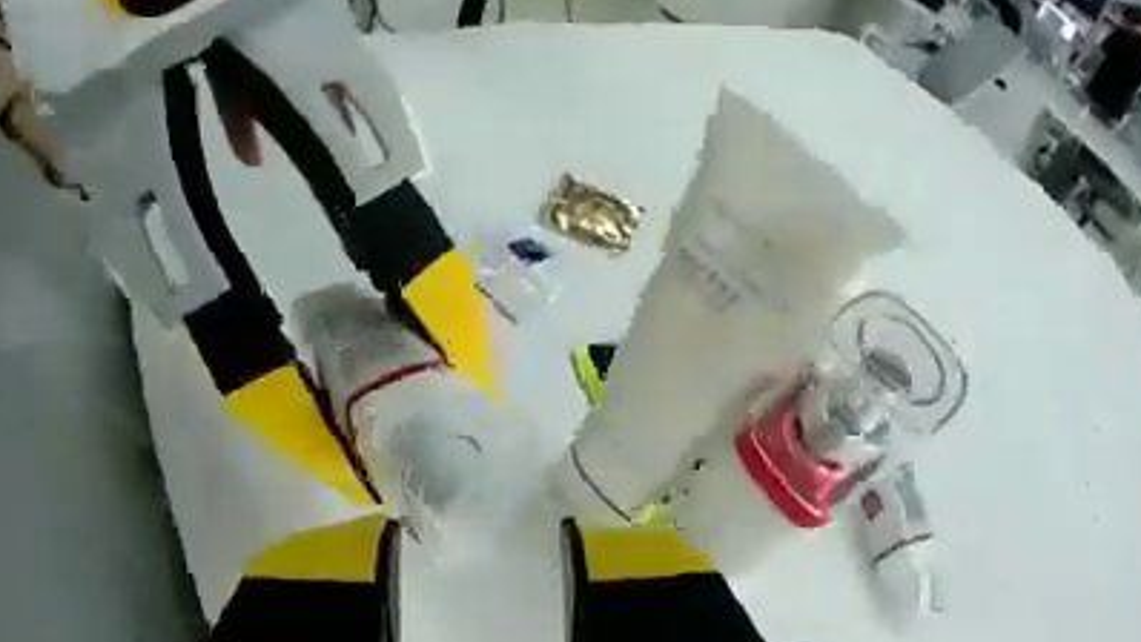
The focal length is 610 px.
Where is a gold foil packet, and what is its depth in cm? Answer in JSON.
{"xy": [592, 216], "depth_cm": 40.0}
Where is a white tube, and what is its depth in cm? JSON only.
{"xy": [769, 245], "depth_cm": 14.0}
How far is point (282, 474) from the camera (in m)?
0.240
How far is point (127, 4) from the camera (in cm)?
9.7
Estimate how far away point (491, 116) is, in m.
0.476
